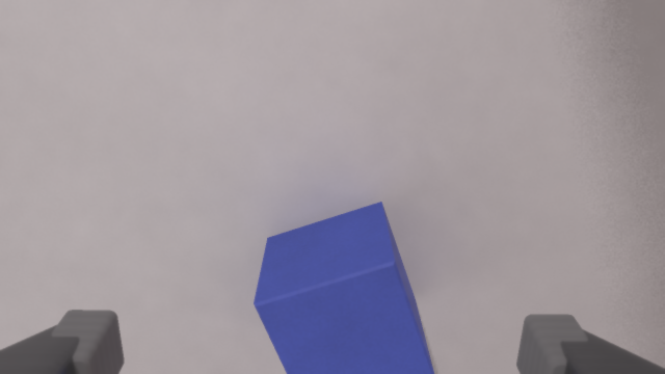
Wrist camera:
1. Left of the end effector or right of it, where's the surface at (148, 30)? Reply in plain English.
Left for the surface at (148, 30).
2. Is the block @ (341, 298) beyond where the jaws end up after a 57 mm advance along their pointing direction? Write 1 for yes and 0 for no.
0
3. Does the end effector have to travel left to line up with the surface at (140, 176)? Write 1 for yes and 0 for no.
1
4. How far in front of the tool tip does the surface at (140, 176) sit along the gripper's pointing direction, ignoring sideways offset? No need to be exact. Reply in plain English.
59 mm in the pointing direction.
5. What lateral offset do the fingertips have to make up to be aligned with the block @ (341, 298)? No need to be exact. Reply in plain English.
Roughly 4 mm to the right for the block @ (341, 298).
